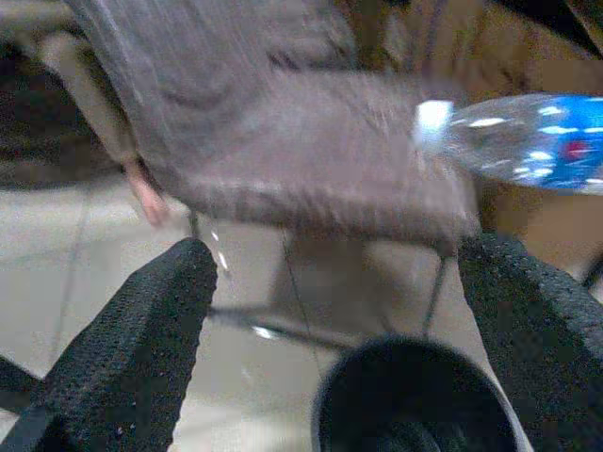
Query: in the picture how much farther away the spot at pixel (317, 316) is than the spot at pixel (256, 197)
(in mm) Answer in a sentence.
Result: Behind the spot at pixel (256, 197), at a greater camera distance, sits the spot at pixel (317, 316), by 315 mm.
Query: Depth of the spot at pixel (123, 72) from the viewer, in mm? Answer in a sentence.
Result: The camera's distance to the spot at pixel (123, 72) comes out to 453 mm.
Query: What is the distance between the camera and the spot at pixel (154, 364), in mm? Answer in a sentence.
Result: From the lens, the spot at pixel (154, 364) is about 69 mm away.
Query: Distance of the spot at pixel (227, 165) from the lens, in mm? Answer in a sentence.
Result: From the lens, the spot at pixel (227, 165) is about 585 mm away.
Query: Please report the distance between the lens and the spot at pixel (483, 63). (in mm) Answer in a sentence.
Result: The camera's distance to the spot at pixel (483, 63) comes out to 799 mm.
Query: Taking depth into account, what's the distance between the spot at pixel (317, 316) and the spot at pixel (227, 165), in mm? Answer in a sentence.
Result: The Euclidean distance from the spot at pixel (317, 316) to the spot at pixel (227, 165) measures 434 mm.
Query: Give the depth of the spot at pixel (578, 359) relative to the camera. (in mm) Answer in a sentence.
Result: The distance between the lens and the spot at pixel (578, 359) is 60 mm.
